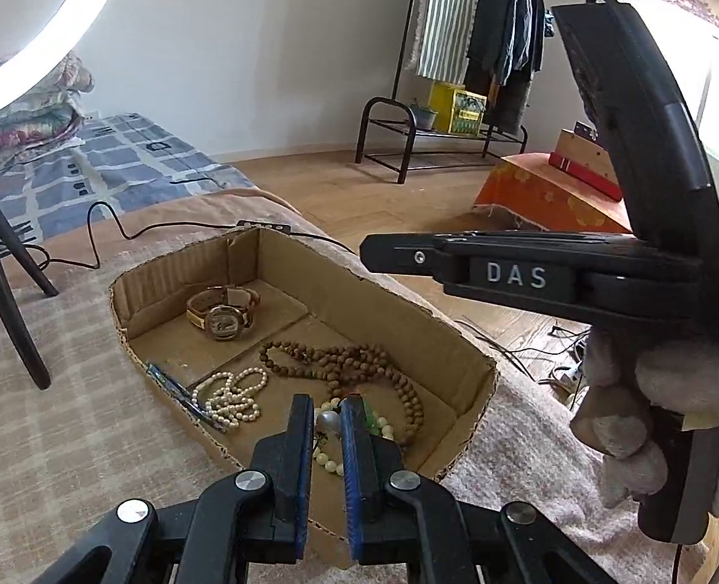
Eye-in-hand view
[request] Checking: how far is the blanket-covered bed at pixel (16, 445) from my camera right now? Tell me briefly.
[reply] The camera is 17.1 cm from the blanket-covered bed at pixel (16, 445).
